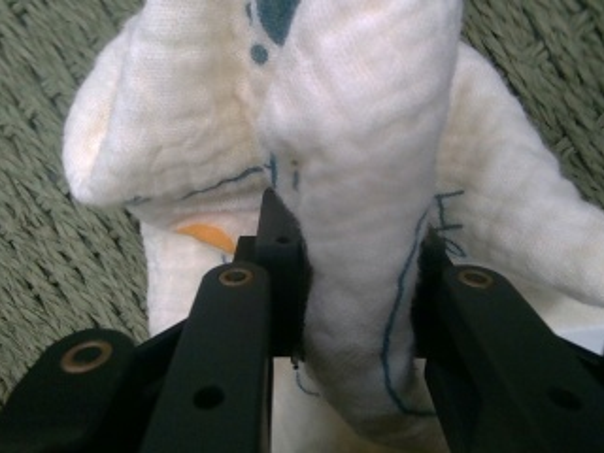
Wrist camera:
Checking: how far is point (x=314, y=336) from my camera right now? It's about 0.082 metres away.
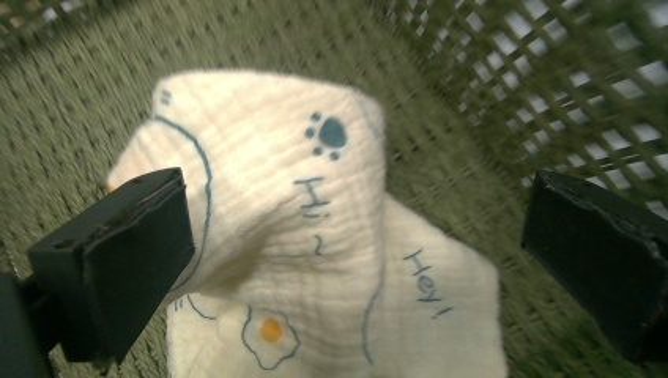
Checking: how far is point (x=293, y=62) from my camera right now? It's about 0.197 metres away.
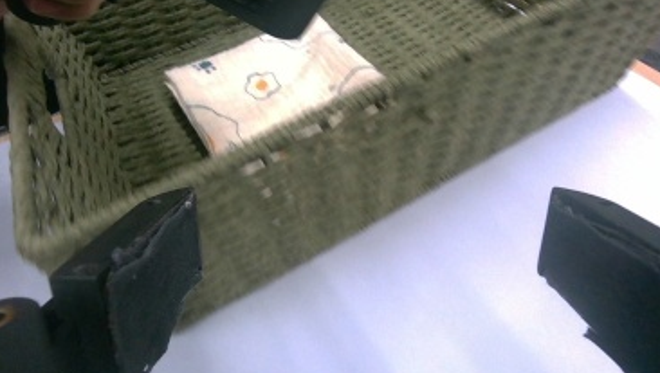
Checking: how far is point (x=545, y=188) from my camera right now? It's about 0.262 metres away.
